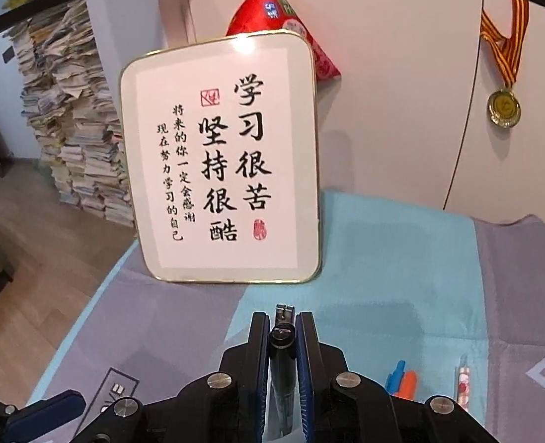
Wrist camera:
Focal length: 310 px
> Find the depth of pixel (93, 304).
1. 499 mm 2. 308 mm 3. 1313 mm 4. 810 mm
2
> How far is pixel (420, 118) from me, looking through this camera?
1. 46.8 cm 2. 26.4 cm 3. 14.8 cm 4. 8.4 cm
1
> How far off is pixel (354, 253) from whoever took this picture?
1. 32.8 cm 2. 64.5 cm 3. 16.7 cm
1
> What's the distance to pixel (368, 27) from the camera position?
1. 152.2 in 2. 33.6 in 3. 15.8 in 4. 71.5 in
3
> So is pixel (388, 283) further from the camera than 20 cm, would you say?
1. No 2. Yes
2
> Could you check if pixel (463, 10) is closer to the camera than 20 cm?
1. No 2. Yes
1
